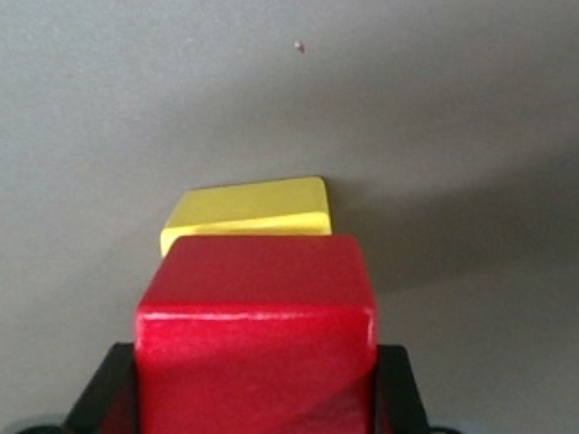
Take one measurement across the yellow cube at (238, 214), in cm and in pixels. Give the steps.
Actual size ≈ 5.0 cm
Opposite edges: (165, 224), (328, 203)
Size in the image = √((328 - 165)² + (224 - 203)²) = 164 px
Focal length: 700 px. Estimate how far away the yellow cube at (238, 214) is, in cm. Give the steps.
Depth = focal length · actual size / size in the image = 700 · 5.0 / 164 = 21.3 cm
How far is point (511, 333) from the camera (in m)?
0.26
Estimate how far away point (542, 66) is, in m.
0.24
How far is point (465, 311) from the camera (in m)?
0.25
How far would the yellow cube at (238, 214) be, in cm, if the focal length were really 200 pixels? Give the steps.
Depth = focal length · actual size / size in the image = 200 · 5.0 / 164 = 6.1 cm
